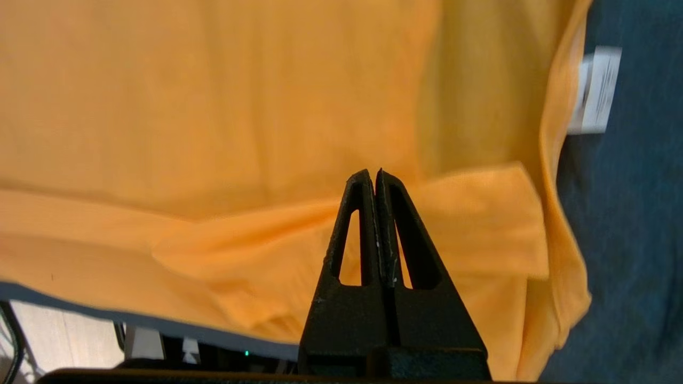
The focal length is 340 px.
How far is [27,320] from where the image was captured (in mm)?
1185
